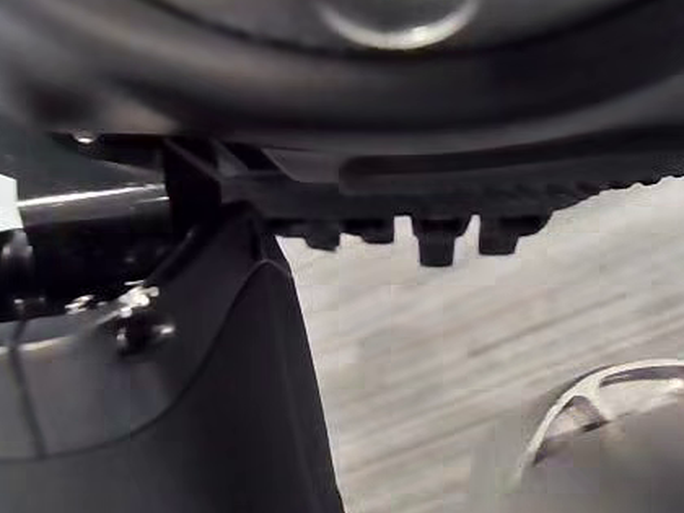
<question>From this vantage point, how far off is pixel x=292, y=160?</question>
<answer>6.8 centimetres</answer>
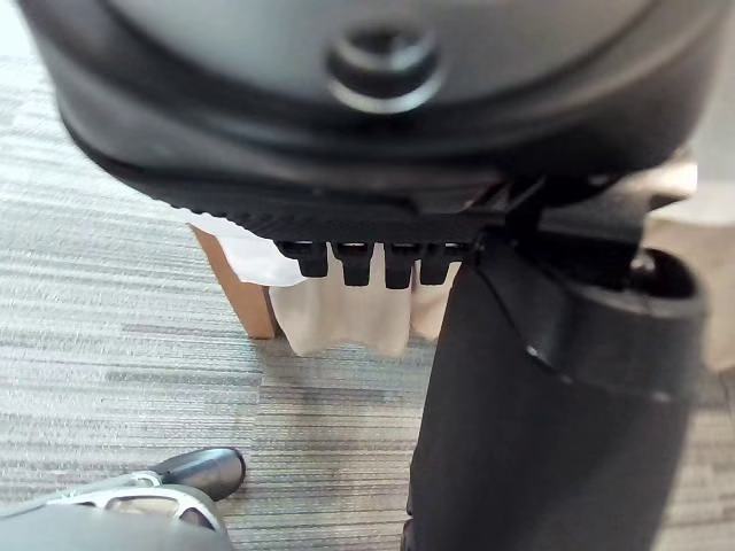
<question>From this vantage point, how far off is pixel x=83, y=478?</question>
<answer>51.1 centimetres</answer>
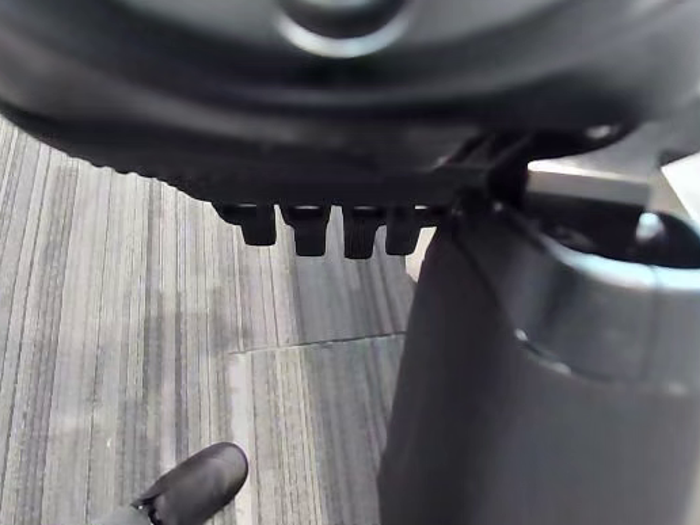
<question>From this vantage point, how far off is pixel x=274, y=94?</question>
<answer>4.9 centimetres</answer>
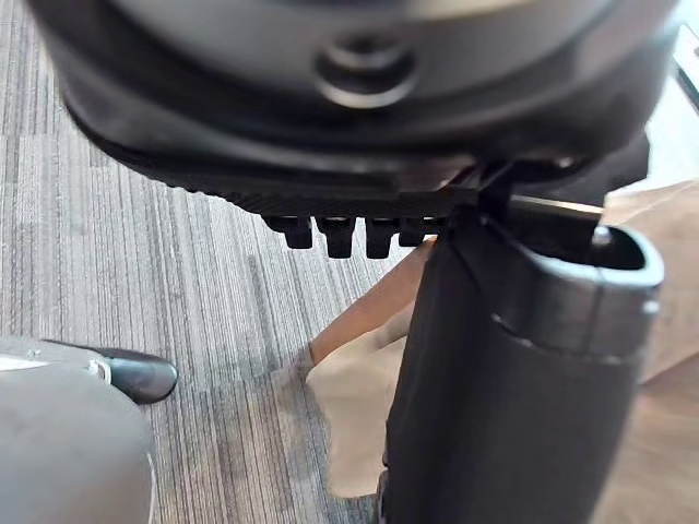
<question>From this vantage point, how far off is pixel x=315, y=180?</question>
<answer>6.0 centimetres</answer>
